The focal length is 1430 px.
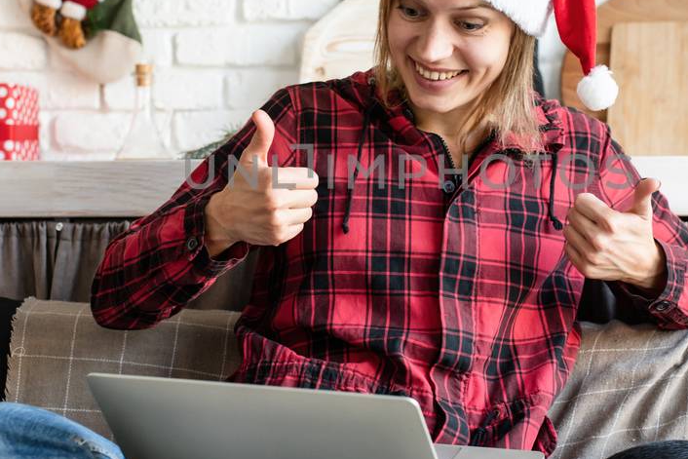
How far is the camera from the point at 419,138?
5.59ft

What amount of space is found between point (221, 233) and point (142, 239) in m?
0.13

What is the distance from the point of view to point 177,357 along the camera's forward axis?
1.83m

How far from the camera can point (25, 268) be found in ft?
6.87

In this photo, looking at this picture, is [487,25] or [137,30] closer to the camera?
[487,25]

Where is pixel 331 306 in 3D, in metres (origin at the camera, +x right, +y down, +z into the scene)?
(-0.01, 0.09, 1.65)

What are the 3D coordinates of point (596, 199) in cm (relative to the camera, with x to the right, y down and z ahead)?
(28, -3, 155)

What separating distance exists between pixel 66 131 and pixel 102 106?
0.08 m

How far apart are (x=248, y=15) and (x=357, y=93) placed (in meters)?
1.05

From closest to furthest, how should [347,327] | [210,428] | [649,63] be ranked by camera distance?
[210,428] < [347,327] < [649,63]

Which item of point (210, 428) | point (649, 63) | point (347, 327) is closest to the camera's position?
point (210, 428)

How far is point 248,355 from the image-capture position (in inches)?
65.5

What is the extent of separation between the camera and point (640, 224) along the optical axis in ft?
5.19

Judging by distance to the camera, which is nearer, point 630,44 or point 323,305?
point 323,305

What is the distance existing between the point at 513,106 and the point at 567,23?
125mm

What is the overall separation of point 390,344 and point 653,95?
44.5 inches

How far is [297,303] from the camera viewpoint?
1666 millimetres

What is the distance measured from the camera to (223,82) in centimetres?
279

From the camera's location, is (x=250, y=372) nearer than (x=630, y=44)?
Yes

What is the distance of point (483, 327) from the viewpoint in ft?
5.45

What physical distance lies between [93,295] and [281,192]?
14.1 inches

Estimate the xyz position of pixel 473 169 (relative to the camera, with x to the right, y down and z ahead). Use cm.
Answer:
(15, -7, 171)

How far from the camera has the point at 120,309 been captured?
172 cm
